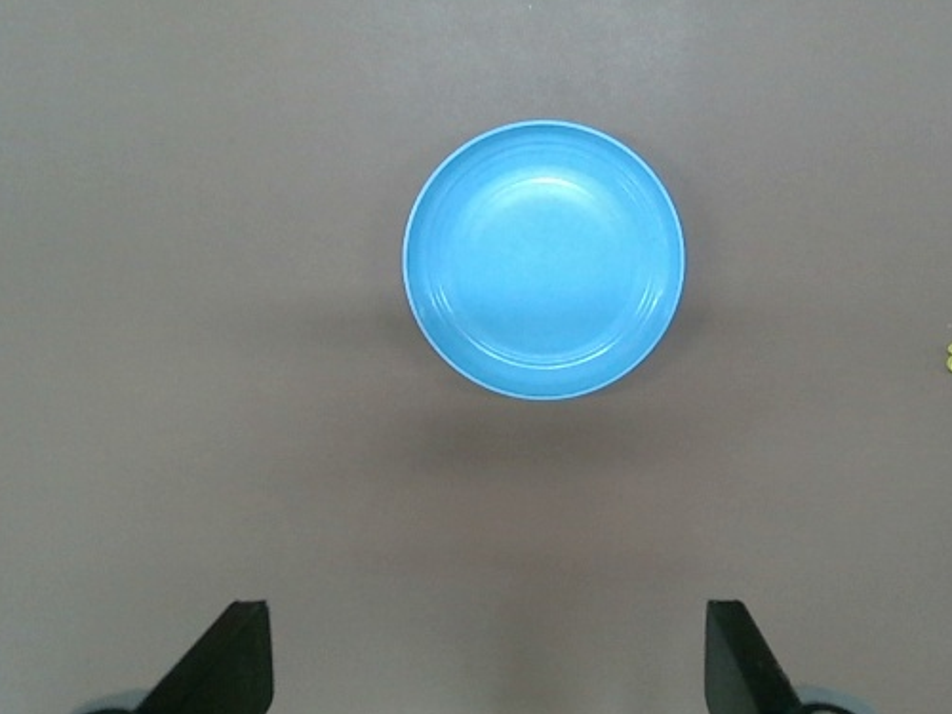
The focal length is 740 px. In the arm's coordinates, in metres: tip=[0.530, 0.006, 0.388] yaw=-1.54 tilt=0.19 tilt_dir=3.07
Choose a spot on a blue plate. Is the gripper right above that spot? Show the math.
Blue plate: at (545, 257)
Spot straight below the gripper: (532, 279)
Error right in the image: about 0.009 m
Error up in the image: about 0.016 m
Image right, in the arm's axes = (cos(yaw), sin(yaw)) = (cos(-1.54), sin(-1.54)) = (0.031, -1.000)
Image up, in the arm's axes = (-sin(yaw), cos(yaw)) = (1.000, 0.031)
Move = error right * image right + error up * image up = 0.009 * (0.031, -1.000) + 0.016 * (1.000, 0.031) = (0.016, -0.009) m
Target = tip + move = (0.530, 0.006) + (0.016, -0.009) = (0.546, -0.003) m
Length of the move = sqrt(0.016^2 + (-0.009)^2) = 0.018 m
Lined up (within 0.02 m)? 0.018 < 0.02, so yes
